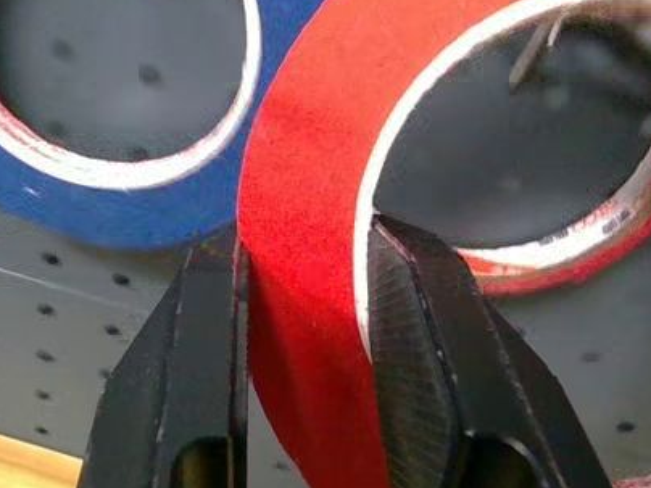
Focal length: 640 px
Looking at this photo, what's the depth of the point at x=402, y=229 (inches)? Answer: 3.5 inches
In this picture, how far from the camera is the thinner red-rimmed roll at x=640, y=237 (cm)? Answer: 14.8 centimetres
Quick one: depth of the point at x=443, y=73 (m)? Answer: 0.089 metres
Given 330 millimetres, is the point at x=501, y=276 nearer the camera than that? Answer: yes
